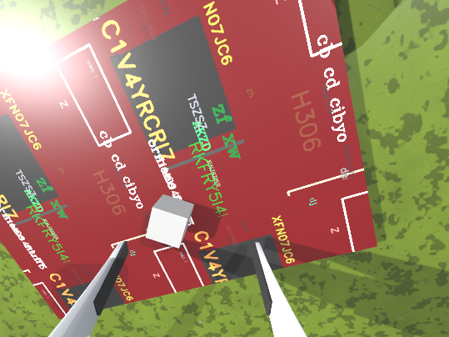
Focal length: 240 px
in gripper frame, up/down to the book?
[A] 6 centimeters down
[B] 6 centimeters up
[B] 6 centimeters up

Am I to the right of the block, meaning I should slide left?
[A] No
[B] Yes
[B] Yes

How much approach distance remains between the fingertips and the book?
[A] 1 centimeter
[B] 2 centimeters
[B] 2 centimeters

Please report the distance between the fingertips and the point at 264,213.
[A] 7 centimeters
[B] 5 centimeters
[B] 5 centimeters

How far is the point at 437,29 from the fingertips, broken down into sideways, up-down and forward-back?
[A] 12 centimeters to the left, 11 centimeters up, 2 centimeters forward
[B] 12 centimeters to the right, 11 centimeters down, 2 centimeters forward
[C] 12 centimeters to the left, 11 centimeters down, 2 centimeters forward
[D] 12 centimeters to the right, 11 centimeters up, 2 centimeters forward
[D] 12 centimeters to the right, 11 centimeters up, 2 centimeters forward

what is distance of the block to the camera
[A] 9 centimeters
[B] 21 centimeters
[C] 13 centimeters
[D] 6 centimeters
[C] 13 centimeters

